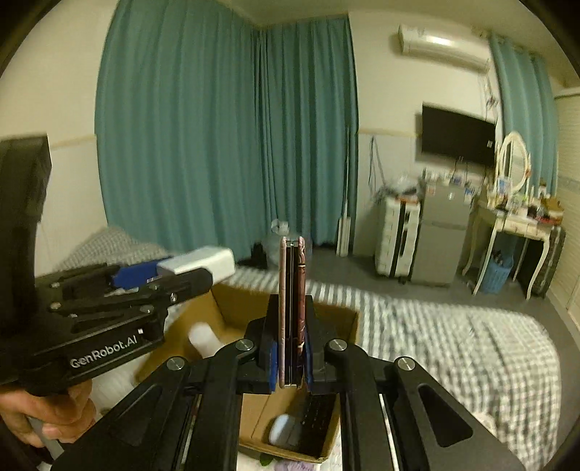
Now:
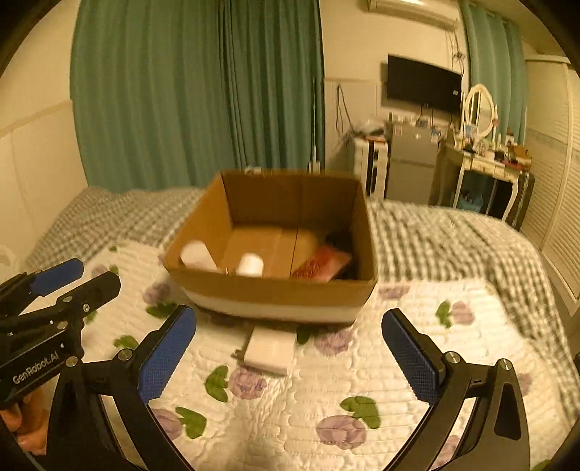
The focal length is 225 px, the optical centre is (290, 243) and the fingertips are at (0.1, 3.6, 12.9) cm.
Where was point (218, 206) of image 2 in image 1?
[208, 312]
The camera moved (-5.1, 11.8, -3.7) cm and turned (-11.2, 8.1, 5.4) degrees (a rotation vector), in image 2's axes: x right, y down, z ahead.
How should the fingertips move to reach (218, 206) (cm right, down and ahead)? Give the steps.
In image 1: (208, 312)
Lens distortion: too large to triangulate
Depth ≈ 33.1 cm
Right of the camera ≈ -11.0 cm
Down from the camera ≈ -5.7 cm
Offset = (right, down, depth) − fingertips = (-11.0, -5.7, 33.1) − (0.1, 3.6, 12.9) = (-11.1, -9.3, 20.2) cm
Between the fingers? no
